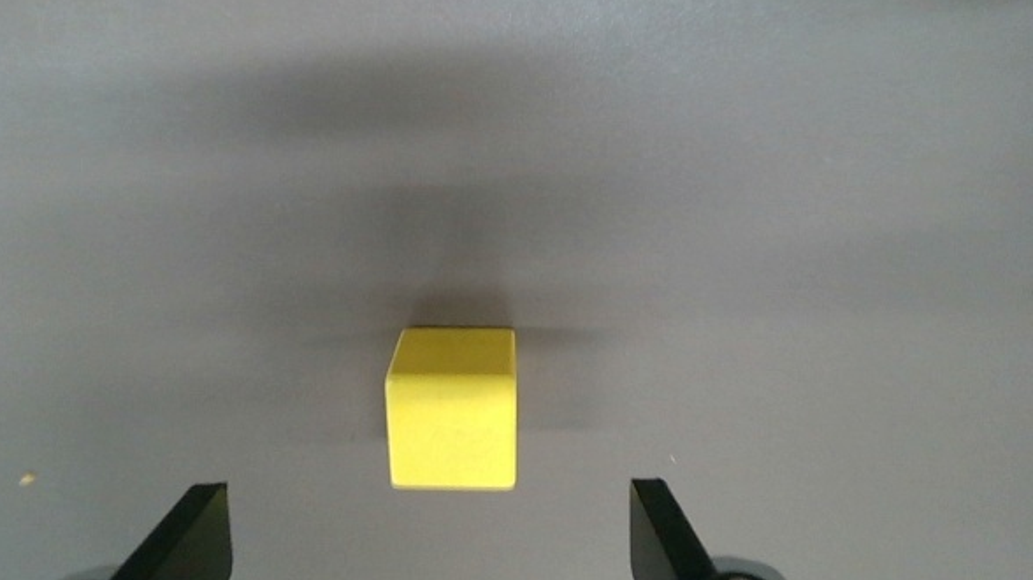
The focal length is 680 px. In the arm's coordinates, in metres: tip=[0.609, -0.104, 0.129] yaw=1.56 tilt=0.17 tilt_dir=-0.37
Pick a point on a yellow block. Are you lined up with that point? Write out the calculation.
Yellow block: at (454, 375)
Where the gripper would land: (466, 295)
Offset right in the image ≈ -0.002 m
Offset up in the image ≈ -0.017 m
Image right, in the arm's axes = (cos(yaw), sin(yaw)) = (cos(1.56), sin(1.56)) = (0.011, 1.000)
Image up, in the arm's axes = (-sin(yaw), cos(yaw)) = (-1.000, 0.011)
Move = offset right * image right + offset up * image up = -0.002 * (0.011, 1.000) + (-0.017) * (-1.000, 0.011) = (0.017, -0.002) m
New position = tip + move = (0.609, -0.104) + (0.017, -0.002) = (0.626, -0.106) m
Distance to move = sqrt(0.017^2 + (-0.002)^2) = 0.017 m
Lined up (within 0.02 m)? 0.017 < 0.02, so yes
